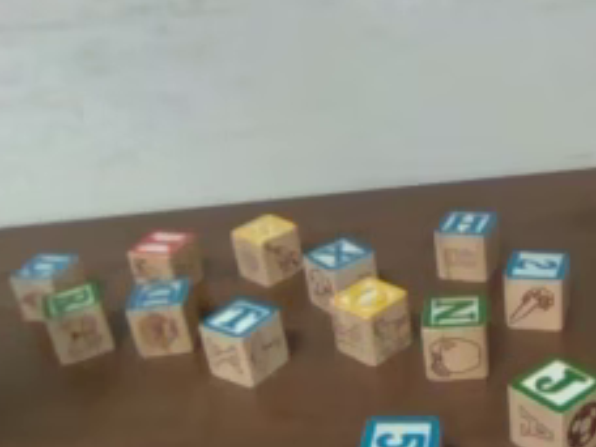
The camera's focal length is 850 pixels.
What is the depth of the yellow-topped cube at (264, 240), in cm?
52.3
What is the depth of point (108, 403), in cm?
42.5
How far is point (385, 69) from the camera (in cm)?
57.7
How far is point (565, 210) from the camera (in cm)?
55.8
